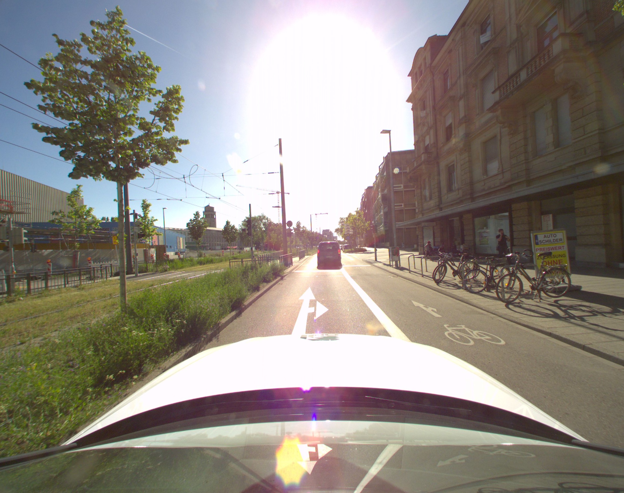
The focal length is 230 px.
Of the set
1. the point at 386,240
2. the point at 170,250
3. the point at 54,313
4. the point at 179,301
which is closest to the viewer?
the point at 179,301

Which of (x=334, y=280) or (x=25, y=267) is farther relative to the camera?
(x=25, y=267)

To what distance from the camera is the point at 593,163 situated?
9098mm

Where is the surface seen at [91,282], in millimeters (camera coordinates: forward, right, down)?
(13410, -12941, 2138)

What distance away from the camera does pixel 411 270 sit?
1240 centimetres

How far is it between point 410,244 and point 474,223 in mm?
36923

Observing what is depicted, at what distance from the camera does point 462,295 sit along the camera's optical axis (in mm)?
6468

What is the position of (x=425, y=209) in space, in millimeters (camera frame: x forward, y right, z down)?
(23124, 10767, -3516)

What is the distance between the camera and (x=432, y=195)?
862 inches

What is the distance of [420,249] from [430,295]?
18801 mm

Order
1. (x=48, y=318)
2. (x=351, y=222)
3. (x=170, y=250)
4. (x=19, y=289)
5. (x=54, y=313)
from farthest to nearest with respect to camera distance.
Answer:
(x=170, y=250) > (x=351, y=222) > (x=19, y=289) > (x=54, y=313) > (x=48, y=318)

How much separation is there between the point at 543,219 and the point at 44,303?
20.8m

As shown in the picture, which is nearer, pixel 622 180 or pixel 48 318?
pixel 48 318

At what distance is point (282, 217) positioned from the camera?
17.9 meters

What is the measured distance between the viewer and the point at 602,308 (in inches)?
178

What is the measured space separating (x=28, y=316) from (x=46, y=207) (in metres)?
68.8

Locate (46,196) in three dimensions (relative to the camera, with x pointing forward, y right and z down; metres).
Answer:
(51.33, -59.40, -10.52)

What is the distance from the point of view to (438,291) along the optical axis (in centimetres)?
731

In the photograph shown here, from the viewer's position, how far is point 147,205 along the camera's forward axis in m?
30.9

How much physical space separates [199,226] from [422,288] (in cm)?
2543

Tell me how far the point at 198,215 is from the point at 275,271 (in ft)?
68.0

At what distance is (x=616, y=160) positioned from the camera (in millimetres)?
8525

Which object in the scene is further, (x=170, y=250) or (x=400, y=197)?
(x=170, y=250)
